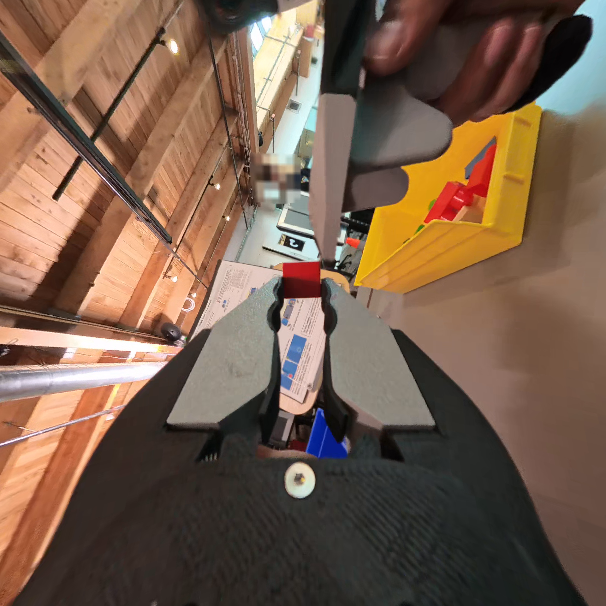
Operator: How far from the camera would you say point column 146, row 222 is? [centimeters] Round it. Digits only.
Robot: 320
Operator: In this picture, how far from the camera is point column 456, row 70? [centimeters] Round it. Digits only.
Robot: 13
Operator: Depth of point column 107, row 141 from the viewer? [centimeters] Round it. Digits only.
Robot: 280
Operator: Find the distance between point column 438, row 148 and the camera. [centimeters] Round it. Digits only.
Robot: 11
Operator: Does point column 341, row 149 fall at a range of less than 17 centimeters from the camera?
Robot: Yep.
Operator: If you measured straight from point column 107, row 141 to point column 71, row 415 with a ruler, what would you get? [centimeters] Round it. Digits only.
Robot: 365
